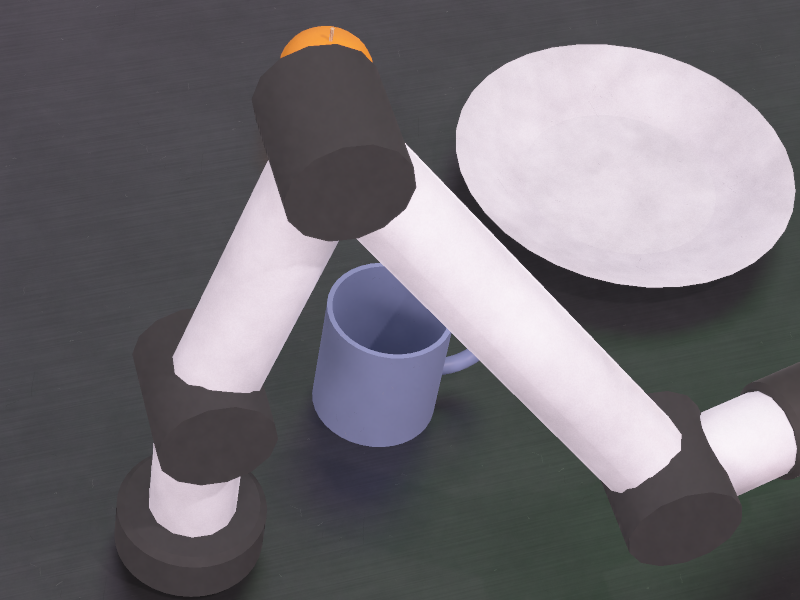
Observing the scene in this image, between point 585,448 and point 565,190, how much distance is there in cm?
36.4

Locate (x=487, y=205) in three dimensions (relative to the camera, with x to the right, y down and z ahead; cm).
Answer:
(5.5, -5.9, 144.5)

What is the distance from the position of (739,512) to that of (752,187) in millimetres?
374

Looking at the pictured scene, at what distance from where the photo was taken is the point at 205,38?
1.55 metres

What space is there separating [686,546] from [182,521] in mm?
266

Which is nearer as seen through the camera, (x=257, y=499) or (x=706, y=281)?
(x=257, y=499)

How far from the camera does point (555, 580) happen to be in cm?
128.5

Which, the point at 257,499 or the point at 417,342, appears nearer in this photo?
the point at 257,499

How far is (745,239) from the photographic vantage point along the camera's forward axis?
146.6cm

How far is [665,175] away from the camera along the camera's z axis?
4.968ft

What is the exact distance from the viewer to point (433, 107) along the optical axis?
1534 mm

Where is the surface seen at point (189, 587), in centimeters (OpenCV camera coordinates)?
(-11.3, 15.4, 123.4)

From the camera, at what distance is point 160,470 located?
1201 mm

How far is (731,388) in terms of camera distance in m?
1.40

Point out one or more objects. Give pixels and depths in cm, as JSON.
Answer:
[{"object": "mug", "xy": [374, 381], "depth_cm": 129.0}]

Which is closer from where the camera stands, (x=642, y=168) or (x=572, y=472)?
(x=572, y=472)

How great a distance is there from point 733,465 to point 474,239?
0.686 ft

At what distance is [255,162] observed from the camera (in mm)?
1476
